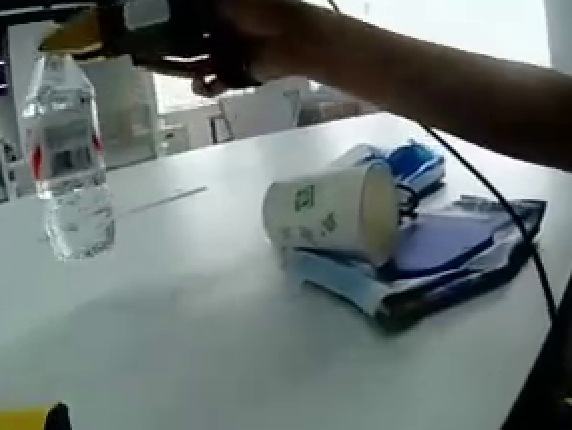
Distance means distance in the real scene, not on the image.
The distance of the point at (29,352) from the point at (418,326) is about 27 cm.
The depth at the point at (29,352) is 26 cm.
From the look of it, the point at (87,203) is 29 cm from the camera.
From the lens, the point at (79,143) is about 28 cm away.
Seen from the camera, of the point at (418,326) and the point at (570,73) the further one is the point at (570,73).
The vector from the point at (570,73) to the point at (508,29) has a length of 45 cm.
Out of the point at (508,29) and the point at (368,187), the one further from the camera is the point at (508,29).
